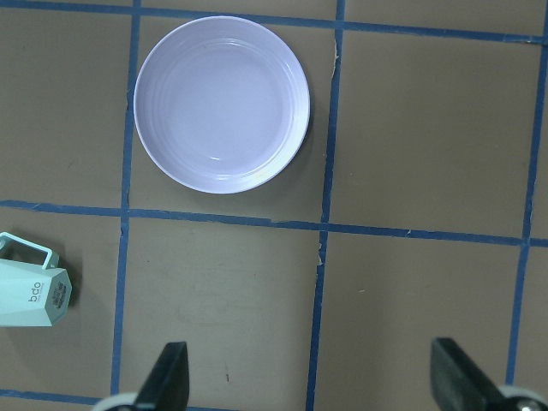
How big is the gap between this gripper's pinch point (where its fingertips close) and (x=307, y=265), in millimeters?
324

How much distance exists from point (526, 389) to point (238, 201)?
1.381ft

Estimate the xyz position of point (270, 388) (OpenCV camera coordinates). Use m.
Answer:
(-0.008, 0.224, 0.490)

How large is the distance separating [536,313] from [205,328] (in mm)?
404

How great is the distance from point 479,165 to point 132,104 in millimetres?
423

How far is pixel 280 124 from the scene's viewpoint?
18.49 inches

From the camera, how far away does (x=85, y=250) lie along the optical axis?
48.7 centimetres

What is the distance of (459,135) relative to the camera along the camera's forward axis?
1.550 feet

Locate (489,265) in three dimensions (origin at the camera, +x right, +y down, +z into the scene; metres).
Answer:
(0.257, 0.071, 0.478)

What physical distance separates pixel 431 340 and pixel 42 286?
1.490 ft

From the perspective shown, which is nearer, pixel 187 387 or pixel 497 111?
pixel 187 387

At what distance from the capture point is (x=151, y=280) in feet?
1.60

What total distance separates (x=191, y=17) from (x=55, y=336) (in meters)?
0.42

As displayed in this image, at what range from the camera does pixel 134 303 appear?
489mm

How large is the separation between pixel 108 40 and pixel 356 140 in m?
0.32

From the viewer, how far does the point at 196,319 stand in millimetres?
488

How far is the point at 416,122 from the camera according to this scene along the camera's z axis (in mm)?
473

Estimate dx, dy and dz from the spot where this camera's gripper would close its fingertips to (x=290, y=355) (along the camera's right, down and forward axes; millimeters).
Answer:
(5, 125, 328)

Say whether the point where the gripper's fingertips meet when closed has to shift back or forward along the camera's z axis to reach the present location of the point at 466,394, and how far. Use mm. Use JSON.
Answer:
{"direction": "back", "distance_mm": 41}

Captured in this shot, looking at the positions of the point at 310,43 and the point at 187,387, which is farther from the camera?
the point at 310,43

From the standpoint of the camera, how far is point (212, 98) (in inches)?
18.61

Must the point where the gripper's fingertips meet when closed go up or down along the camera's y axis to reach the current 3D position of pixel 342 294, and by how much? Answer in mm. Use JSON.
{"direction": "down", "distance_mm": 48}

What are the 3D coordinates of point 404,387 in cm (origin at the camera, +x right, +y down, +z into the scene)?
(15.7, 22.1, 48.7)

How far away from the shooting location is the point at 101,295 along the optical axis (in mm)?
489
